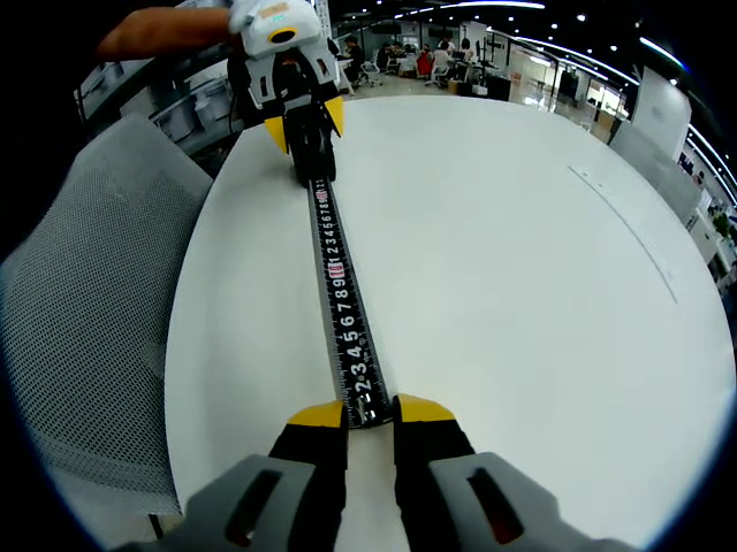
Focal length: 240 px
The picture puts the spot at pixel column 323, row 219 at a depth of 20 cm.
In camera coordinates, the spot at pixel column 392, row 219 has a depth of 21 cm.
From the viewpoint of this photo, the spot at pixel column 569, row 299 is 15 cm away.
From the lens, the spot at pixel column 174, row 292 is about 21 cm away.
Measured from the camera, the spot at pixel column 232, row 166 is 33 cm away.
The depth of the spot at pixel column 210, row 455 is 10 cm.
